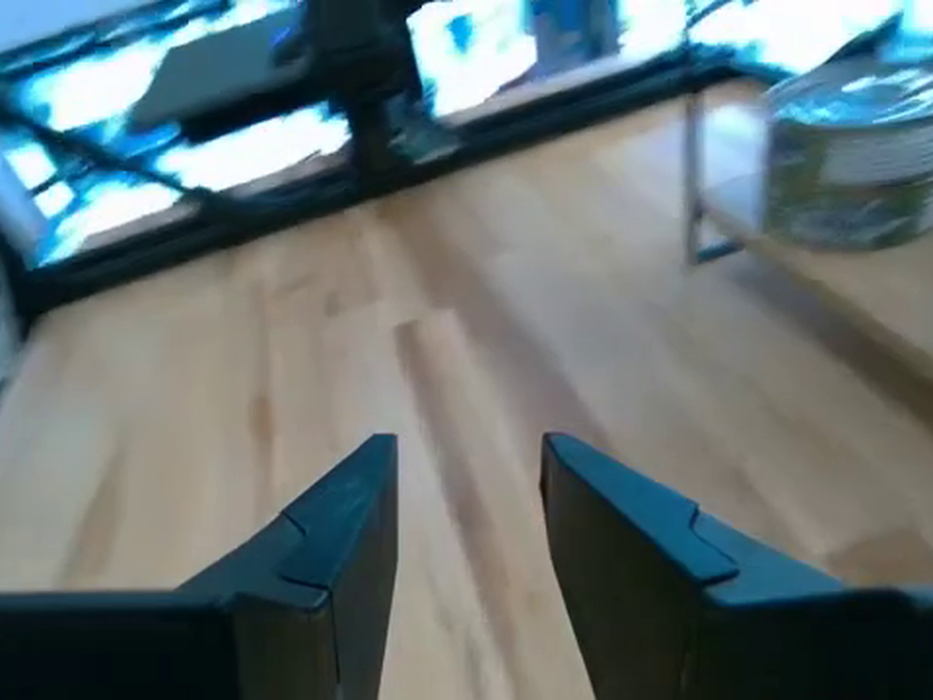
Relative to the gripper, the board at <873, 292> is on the right.
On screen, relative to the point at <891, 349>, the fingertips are lower.
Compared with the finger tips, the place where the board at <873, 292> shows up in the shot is higher.
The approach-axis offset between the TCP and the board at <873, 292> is 7 inches.
